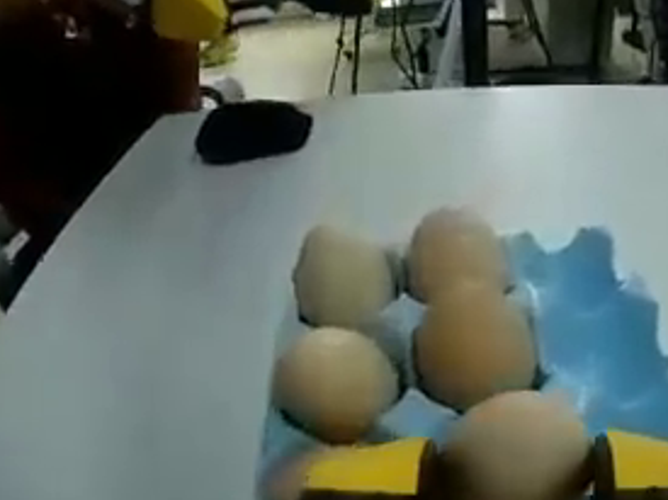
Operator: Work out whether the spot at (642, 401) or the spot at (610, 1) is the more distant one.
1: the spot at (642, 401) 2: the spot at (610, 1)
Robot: 2
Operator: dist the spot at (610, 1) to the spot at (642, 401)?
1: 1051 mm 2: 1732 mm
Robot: 2
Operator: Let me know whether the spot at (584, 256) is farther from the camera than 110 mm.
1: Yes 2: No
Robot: 1
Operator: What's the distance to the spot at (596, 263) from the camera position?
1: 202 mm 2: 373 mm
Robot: 1
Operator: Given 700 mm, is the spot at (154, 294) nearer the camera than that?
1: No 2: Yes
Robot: 2
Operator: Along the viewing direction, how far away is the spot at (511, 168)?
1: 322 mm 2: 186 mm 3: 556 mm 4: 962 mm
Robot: 1
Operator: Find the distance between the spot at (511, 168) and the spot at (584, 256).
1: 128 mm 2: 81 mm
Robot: 1
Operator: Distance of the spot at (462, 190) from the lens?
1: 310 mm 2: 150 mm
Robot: 1
